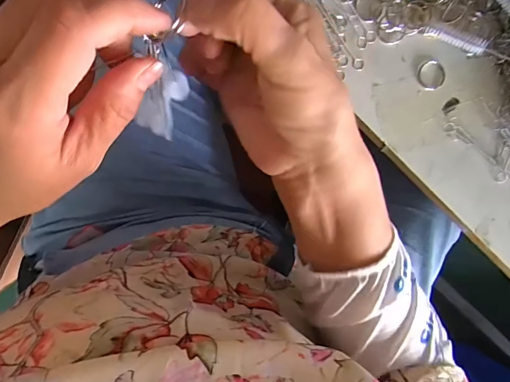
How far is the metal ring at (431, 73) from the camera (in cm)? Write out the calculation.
Edges: (431, 59), (431, 90)
True size ~ 2.6 cm
Size in the image = 90 - 59 = 31 px
Focal length ~ 380 px
Depth = focal length * true size / size in the image = 380 * 2.6 / 31 = 31.9 cm
